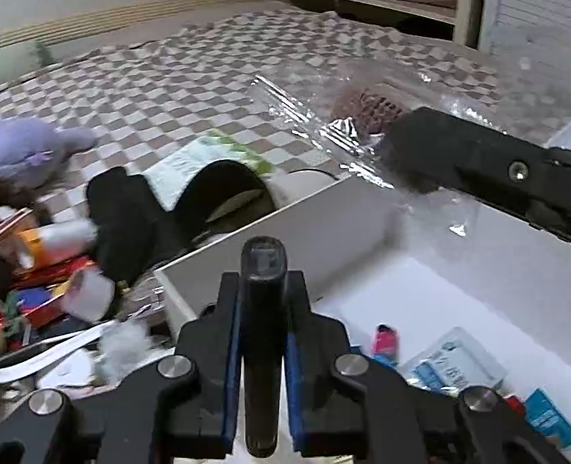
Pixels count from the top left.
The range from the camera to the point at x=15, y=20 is 88.3 cm.
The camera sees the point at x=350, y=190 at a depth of 36.8 cm.
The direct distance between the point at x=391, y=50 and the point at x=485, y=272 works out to 82.1 cm.
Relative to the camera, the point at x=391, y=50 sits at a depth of 100.2 cm.
